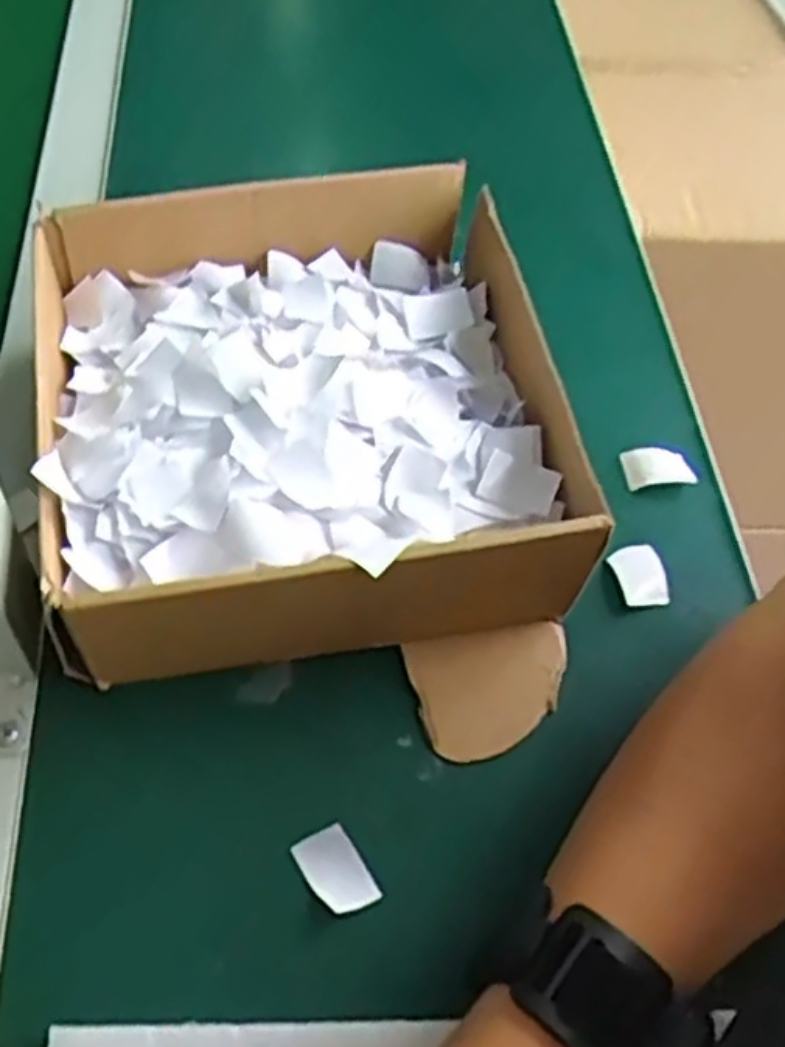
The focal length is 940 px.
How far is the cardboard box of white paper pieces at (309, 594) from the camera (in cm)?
40.3
